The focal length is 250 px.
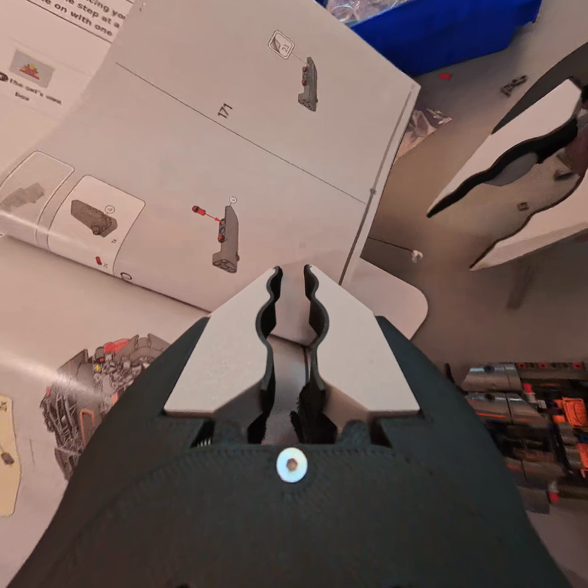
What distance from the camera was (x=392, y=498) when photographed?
0.045 m

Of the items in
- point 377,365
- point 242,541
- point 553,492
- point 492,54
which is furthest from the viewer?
point 492,54

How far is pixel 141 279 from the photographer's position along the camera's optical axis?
0.142 m

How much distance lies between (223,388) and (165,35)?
0.707ft

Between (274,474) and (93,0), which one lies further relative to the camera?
(93,0)

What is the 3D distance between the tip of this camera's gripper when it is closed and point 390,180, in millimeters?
286

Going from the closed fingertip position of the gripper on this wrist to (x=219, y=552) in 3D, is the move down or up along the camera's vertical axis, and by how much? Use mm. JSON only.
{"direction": "down", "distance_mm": 56}

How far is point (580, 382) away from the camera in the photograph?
0.731 ft

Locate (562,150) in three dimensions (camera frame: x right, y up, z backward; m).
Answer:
(0.288, 0.154, -0.265)

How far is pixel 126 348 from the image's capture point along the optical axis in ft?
0.458

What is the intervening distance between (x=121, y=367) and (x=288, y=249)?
0.119 m

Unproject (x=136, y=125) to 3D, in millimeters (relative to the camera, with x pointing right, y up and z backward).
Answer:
(-93, 99, -145)

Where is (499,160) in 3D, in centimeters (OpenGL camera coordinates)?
(14.5, 9.4, -17.5)

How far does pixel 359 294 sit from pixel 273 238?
21.6 cm

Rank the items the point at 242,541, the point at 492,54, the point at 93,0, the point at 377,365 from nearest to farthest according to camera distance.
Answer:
the point at 242,541, the point at 377,365, the point at 93,0, the point at 492,54

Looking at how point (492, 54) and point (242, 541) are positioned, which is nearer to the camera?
point (242, 541)

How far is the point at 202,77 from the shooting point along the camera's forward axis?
6.23 inches

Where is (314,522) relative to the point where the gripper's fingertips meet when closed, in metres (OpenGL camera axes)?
(0.003, -0.054, 0.110)

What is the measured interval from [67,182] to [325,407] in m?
0.172

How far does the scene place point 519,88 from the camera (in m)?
0.298

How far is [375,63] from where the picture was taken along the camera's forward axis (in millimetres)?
198

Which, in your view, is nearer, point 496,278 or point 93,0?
point 93,0

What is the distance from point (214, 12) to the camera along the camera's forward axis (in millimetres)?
163

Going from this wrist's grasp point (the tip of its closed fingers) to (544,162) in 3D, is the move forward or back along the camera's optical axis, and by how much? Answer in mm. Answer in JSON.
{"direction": "forward", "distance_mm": 122}

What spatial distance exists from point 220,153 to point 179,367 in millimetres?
139

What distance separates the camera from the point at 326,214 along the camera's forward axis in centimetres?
17.2

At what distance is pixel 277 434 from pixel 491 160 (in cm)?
23.4
